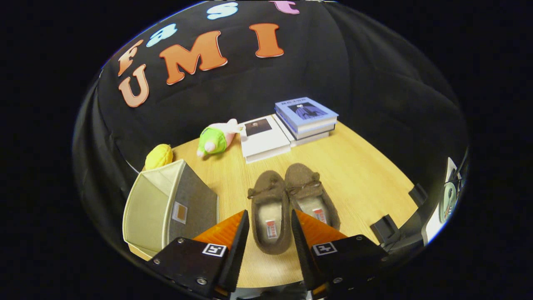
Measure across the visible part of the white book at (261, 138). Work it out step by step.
Actual span: about 16.0 cm
Opposite edges: (241, 144), (283, 132)
Span in pixels = sqrt((283 - 241)^2 + (144 - 132)^2) = 44 px
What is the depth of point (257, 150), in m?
0.432
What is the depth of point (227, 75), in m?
0.567
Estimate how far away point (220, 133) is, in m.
0.456
